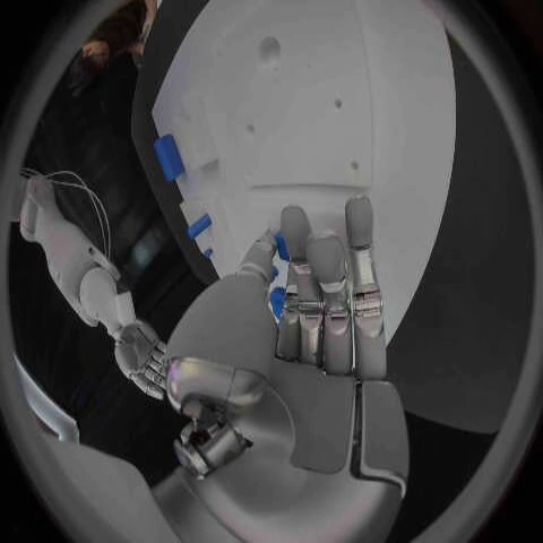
deeper object, the point at (394,153) vs the point at (157,184): point at (157,184)
dist the point at (156,169) to the point at (199,143) (centimetres): 31.6
the point at (342,130) camera range (centimetres): 7.0
depth excess of the point at (289,199) over the point at (356,181) (centimetres): 4.7
distance camera to the point at (199,143) (centimetres): 12.9
